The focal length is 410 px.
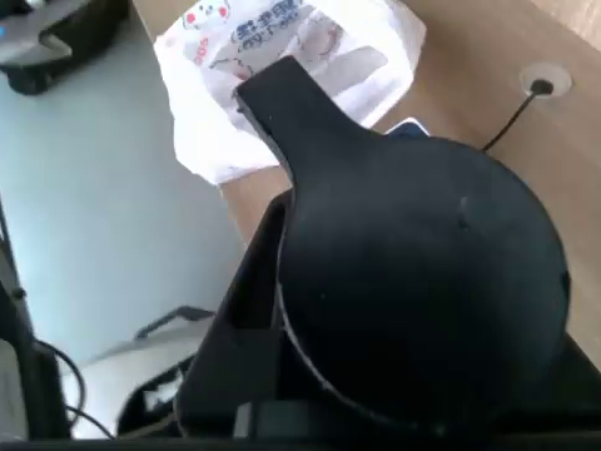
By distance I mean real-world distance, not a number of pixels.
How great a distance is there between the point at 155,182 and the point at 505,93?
126.8 centimetres

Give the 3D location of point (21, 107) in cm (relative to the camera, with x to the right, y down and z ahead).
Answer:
(-114.8, -49.0, 176.2)

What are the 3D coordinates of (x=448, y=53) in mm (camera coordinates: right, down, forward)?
(189, -219, 508)

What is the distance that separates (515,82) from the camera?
0.468m

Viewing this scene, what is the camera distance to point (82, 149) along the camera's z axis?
1.603m

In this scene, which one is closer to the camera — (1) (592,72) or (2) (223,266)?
(1) (592,72)

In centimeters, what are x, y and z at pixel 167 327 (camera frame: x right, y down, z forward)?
(-39.3, 30.3, 124.3)

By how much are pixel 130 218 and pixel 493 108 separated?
49.61 inches

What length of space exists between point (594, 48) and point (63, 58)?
1807 millimetres

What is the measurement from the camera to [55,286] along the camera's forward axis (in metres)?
1.354

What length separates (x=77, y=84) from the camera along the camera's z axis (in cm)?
178.0

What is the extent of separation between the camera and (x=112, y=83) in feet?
5.754

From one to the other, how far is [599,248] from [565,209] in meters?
0.047

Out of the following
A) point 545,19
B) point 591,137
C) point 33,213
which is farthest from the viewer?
point 33,213

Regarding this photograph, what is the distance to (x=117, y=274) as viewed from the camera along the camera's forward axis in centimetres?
133.9

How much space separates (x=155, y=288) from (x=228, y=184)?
3.026ft

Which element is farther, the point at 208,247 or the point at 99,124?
the point at 99,124

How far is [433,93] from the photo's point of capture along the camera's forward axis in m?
0.485

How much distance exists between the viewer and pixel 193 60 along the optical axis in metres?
0.529

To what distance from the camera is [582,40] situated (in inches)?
18.45

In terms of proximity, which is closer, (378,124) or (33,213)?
(378,124)

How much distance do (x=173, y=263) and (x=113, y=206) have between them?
0.338 meters

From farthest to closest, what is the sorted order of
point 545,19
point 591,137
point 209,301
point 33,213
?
point 33,213
point 209,301
point 545,19
point 591,137
